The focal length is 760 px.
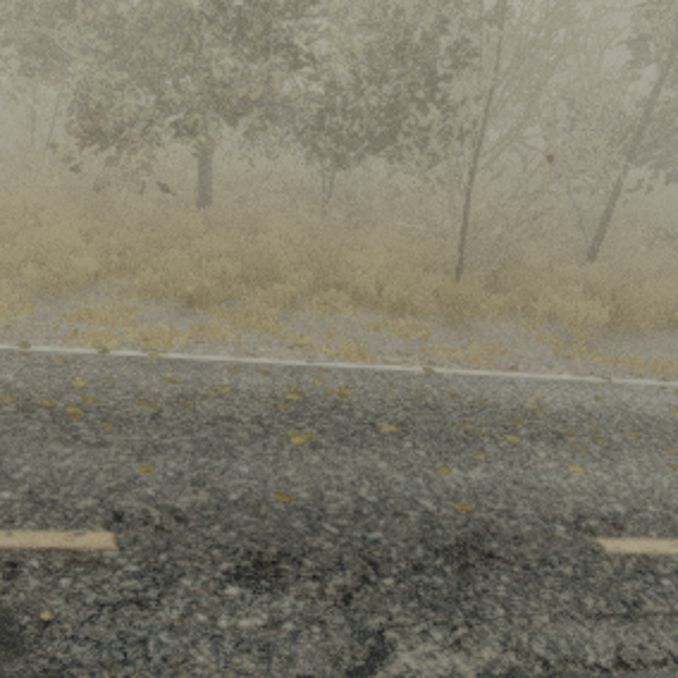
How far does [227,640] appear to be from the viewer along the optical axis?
154 inches

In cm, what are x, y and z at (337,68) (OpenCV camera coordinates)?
(-14, -415, 1291)

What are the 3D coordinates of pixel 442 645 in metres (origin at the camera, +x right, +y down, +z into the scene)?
(0.58, 1.74, 4.30)

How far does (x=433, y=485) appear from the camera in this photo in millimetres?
6131

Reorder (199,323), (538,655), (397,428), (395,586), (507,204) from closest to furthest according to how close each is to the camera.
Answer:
(538,655) < (395,586) < (397,428) < (199,323) < (507,204)

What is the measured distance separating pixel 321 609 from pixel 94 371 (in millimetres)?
3850

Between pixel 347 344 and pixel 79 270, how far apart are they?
3580 mm

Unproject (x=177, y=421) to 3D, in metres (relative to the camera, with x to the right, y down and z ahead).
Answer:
(-1.39, 0.71, 6.38)

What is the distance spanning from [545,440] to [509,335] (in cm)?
425

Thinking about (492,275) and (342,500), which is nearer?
(342,500)

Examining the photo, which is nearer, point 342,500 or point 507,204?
point 342,500

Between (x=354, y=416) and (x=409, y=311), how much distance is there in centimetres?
478

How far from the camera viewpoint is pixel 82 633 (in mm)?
3706

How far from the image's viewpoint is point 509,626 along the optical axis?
4607mm

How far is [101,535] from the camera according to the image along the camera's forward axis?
454cm

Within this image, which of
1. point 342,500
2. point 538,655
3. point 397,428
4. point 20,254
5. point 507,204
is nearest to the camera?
point 538,655

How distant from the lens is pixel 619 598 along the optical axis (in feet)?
16.9

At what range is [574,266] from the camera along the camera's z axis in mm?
15170

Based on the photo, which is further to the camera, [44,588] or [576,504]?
[576,504]

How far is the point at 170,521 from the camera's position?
191 inches

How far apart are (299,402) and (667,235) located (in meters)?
14.9

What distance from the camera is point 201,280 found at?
33.7 feet

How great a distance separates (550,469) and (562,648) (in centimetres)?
247
